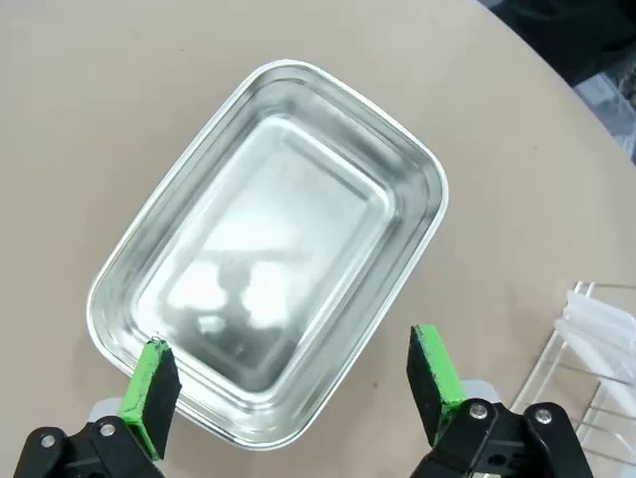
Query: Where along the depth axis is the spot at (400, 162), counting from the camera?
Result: Relative to the camera, the spot at (400, 162) sits at a depth of 240 mm.
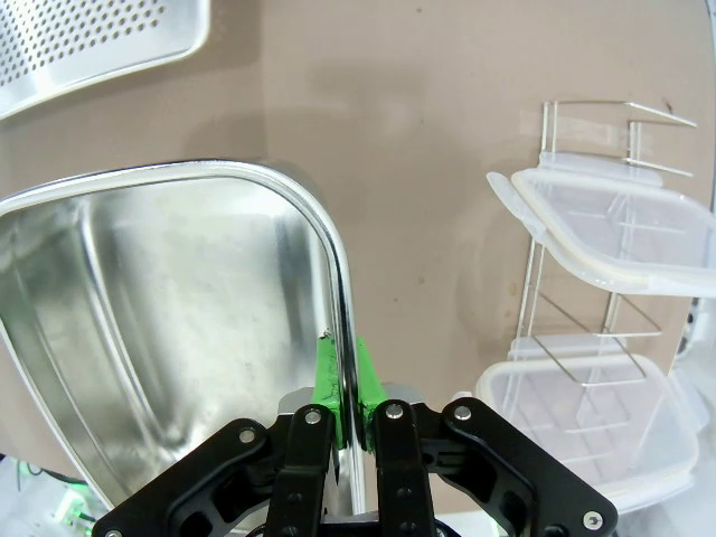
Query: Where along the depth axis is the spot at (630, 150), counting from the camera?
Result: Relative to the camera, the spot at (630, 150) sits at a depth of 280 mm.
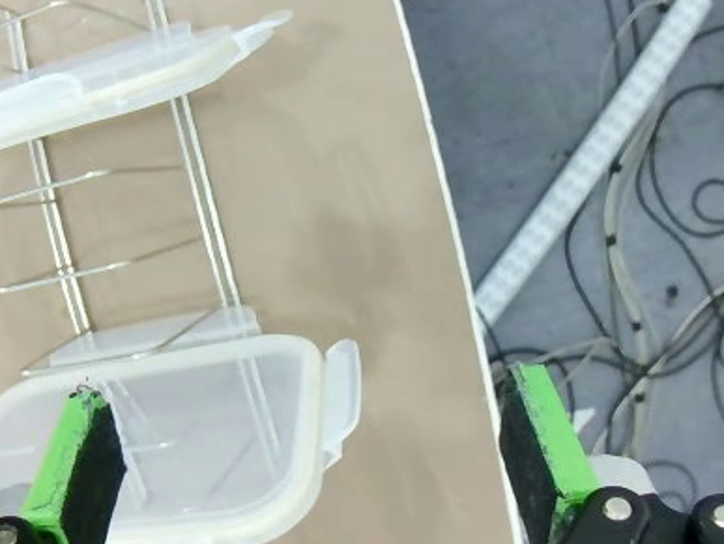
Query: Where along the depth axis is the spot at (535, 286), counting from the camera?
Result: Relative to the camera, the spot at (535, 286) sits at a depth of 1263 mm.
